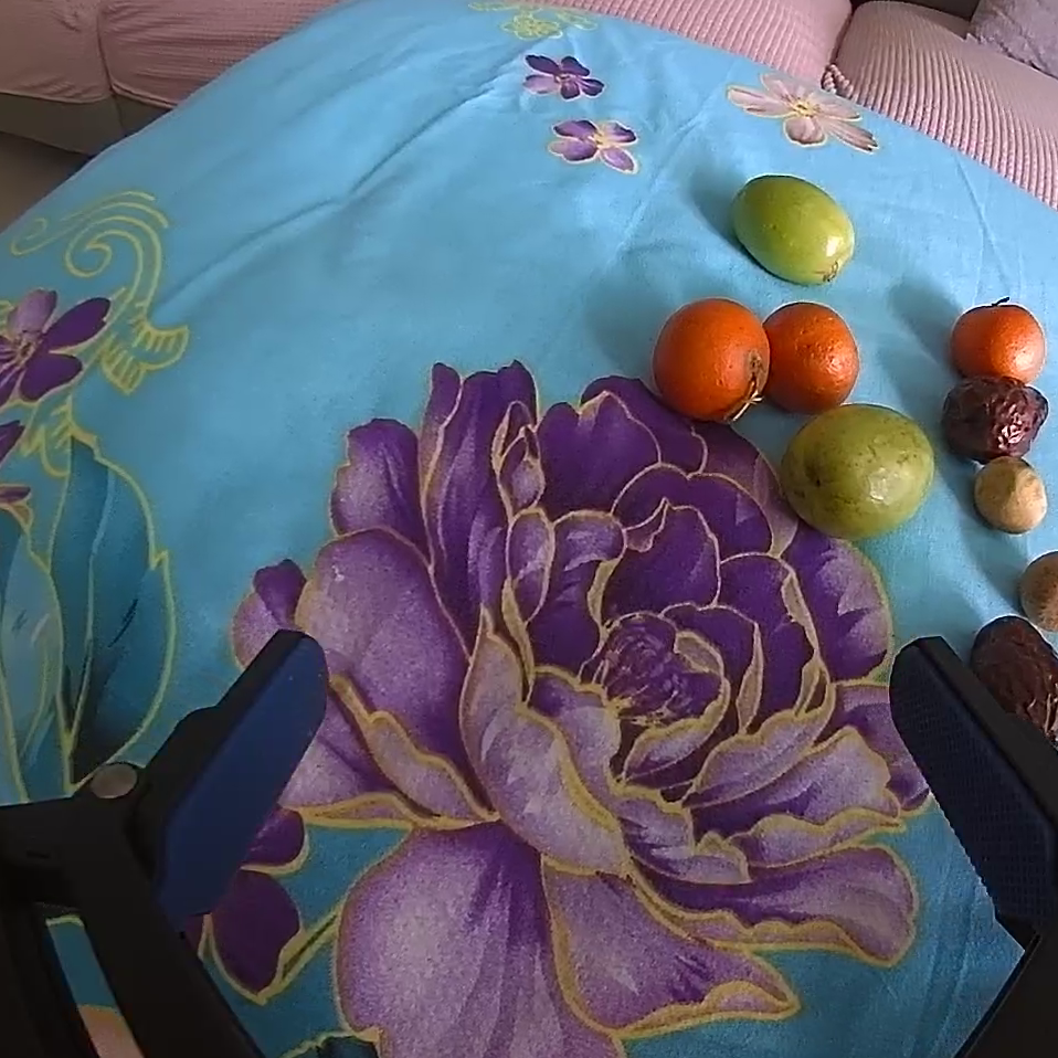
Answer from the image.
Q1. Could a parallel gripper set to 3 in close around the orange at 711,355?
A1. yes

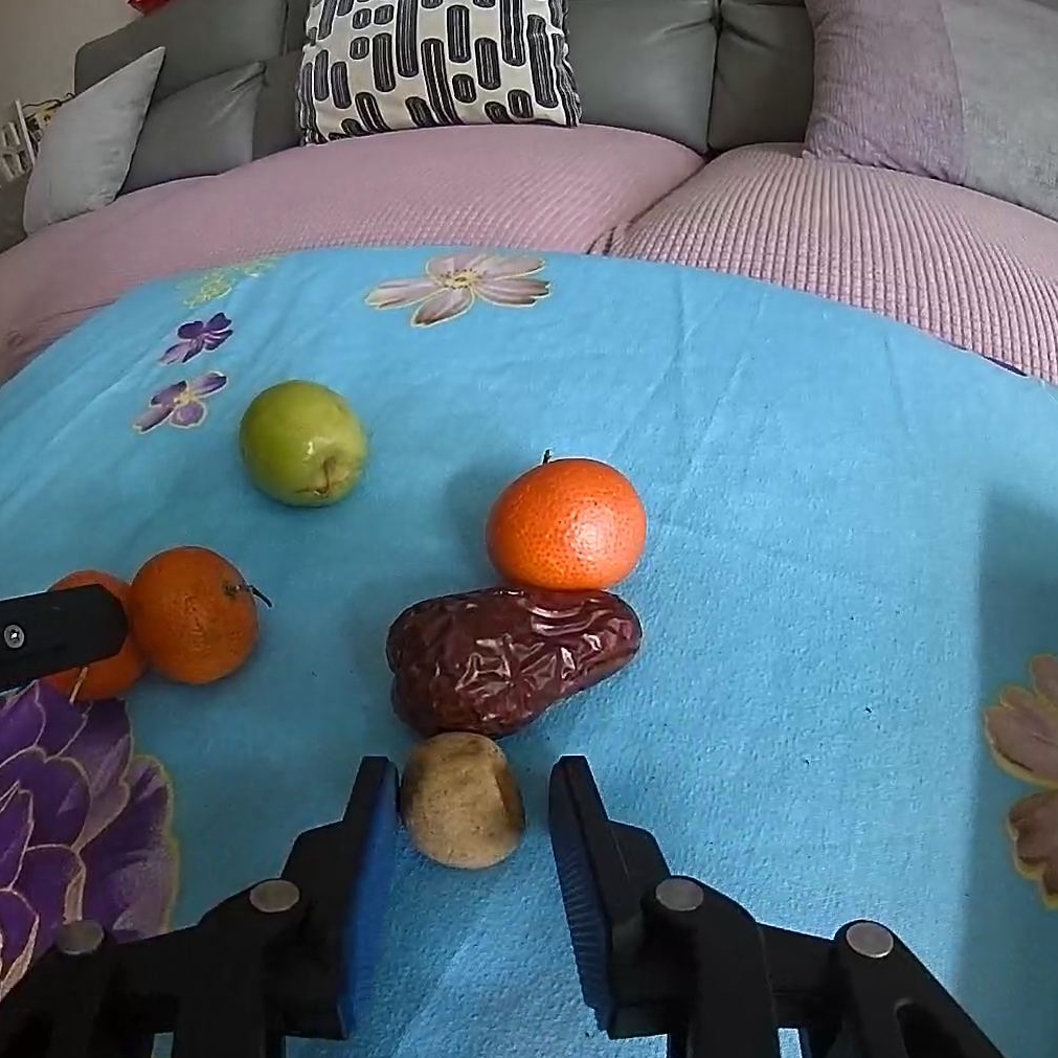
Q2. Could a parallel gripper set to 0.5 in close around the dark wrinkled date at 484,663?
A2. no

